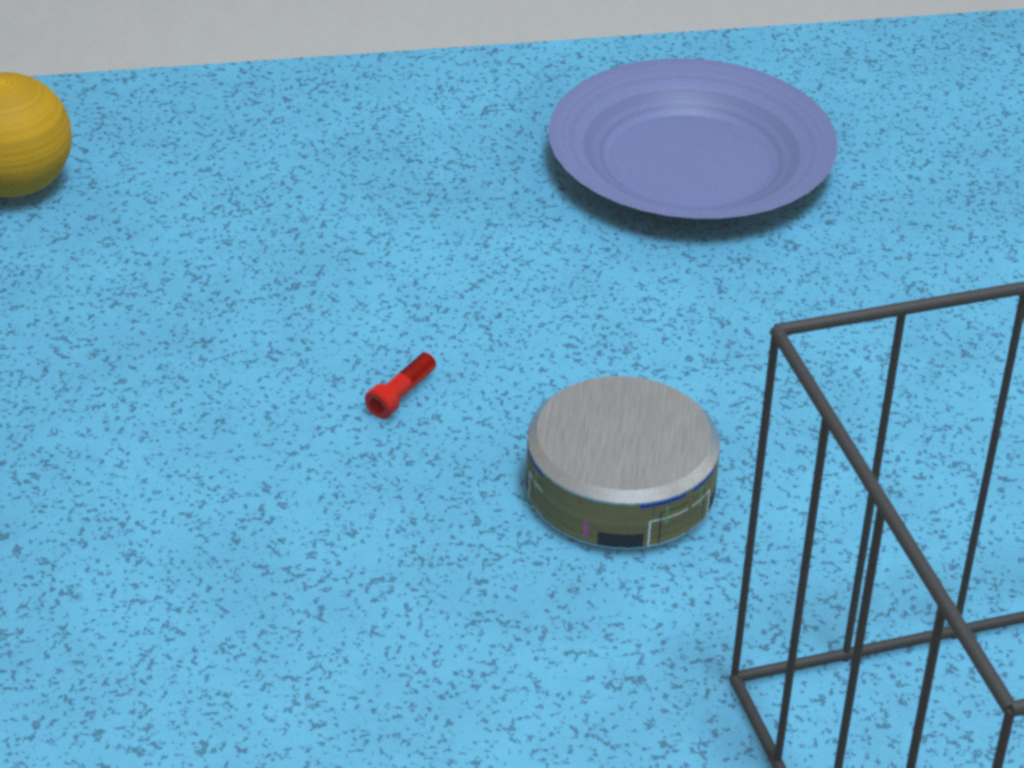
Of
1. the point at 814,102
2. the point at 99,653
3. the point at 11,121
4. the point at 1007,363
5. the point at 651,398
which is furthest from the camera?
the point at 814,102

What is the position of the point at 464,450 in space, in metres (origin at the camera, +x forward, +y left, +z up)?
(1.055, 0.022, -0.030)

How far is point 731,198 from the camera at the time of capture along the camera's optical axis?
1.21m

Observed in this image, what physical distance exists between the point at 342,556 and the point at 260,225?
9.85 inches

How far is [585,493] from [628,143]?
1.033 ft

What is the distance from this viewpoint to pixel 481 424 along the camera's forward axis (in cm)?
106.9

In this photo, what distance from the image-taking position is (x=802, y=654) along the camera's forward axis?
961mm

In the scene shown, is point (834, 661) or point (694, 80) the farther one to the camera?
point (694, 80)

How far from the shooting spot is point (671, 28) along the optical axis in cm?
300.9

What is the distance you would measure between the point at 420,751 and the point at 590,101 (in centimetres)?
46.1

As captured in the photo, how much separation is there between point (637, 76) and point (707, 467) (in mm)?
343

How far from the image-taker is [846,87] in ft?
4.27

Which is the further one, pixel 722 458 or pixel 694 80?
pixel 694 80

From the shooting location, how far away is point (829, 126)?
1.23 metres

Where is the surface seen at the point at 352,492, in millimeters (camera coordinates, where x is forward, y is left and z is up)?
(1032, 71, -49)

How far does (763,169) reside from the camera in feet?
4.03

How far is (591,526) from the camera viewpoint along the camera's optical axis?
996 millimetres
